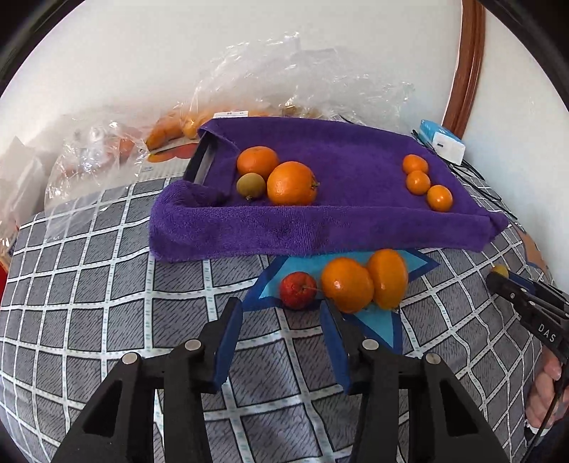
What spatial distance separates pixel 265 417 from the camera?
89 millimetres

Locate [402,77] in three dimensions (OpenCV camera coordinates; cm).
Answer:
(29.7, -41.9, 35.2)

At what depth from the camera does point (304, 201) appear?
0.167 m

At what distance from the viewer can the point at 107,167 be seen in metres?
0.190

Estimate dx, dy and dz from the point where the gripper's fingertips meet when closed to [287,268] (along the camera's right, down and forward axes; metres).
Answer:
(0.005, -0.020, 0.022)

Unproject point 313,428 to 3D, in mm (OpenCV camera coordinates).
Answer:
(17, 92, 83)

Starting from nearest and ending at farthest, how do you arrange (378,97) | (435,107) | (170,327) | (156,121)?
(170,327) → (156,121) → (378,97) → (435,107)

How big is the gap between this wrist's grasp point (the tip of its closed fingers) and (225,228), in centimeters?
6.0

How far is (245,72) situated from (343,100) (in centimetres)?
18.2

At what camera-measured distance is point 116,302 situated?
0.119m

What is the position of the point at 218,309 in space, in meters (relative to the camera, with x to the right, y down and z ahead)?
(-0.039, 0.039, 0.129)

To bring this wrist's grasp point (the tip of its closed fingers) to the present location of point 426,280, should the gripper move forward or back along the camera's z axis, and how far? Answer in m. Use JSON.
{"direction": "forward", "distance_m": 0.025}

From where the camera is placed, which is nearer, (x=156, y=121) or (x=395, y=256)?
(x=395, y=256)

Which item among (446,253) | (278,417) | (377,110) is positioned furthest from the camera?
(377,110)

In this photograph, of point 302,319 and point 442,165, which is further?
point 442,165

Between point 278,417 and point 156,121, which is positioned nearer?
point 278,417

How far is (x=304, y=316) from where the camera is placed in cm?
13.1

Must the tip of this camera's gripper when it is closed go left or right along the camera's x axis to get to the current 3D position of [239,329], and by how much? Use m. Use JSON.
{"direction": "left", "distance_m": 0.020}

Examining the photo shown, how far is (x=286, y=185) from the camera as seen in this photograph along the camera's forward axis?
0.160m

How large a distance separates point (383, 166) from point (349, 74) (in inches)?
8.49

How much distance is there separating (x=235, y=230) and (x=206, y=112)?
10.58 inches

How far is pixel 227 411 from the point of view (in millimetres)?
88

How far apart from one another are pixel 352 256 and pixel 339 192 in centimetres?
7.9

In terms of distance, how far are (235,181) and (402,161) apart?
25.6 cm

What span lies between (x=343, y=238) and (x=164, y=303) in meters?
0.132

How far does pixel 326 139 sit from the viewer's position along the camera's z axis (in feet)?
0.939

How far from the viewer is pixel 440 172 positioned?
240 millimetres
